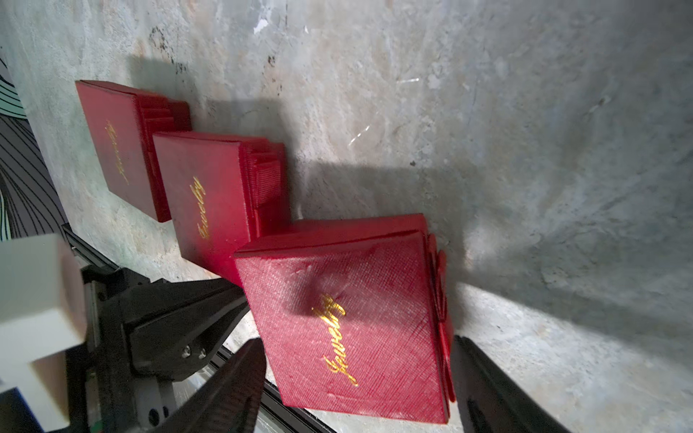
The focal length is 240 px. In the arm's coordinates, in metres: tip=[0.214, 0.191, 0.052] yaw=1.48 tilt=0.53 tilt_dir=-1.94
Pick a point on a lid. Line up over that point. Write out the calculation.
Lid: at (374, 337)
Going straight down, the gripper lands at: (368, 331)
Error right in the image ≈ 0.003 m
Error up in the image ≈ -0.004 m
Image right, in the arm's axes = (cos(yaw), sin(yaw)) = (cos(1.48), sin(1.48)) = (0.091, 0.996)
Image up, in the arm's axes = (-sin(yaw), cos(yaw)) = (-0.996, 0.091)
Move = error right × image right + error up × image up = 0.003 × (0.091, 0.996) + (-0.004) × (-0.996, 0.091) = (0.004, 0.003) m
New position = tip + move = (0.214, 0.191) + (0.004, 0.003) = (0.218, 0.194) m
Length of the move = √(0.004² + 0.003²) = 0.005 m
Already lined up (within 0.02 m)? 0.005 < 0.02, so yes
